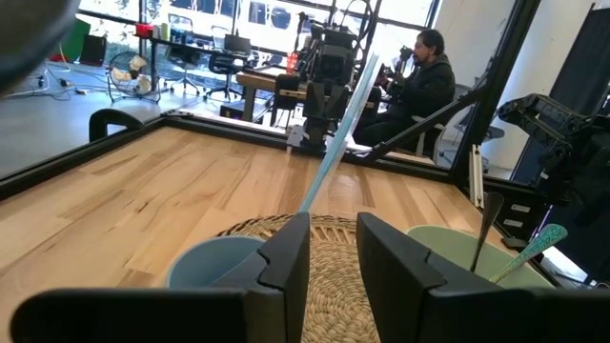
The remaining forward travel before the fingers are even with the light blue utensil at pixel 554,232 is 19.9 centimetres.
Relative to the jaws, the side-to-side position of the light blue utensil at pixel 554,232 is 26.2 centimetres to the right.
